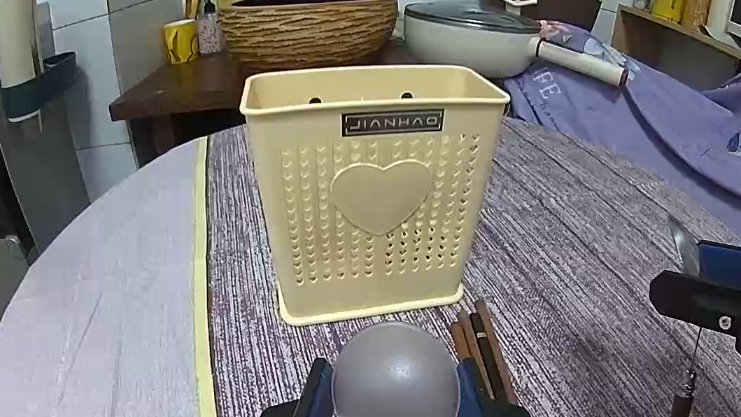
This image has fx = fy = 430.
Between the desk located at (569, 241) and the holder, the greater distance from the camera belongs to the desk.
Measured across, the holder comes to 0.131 meters.
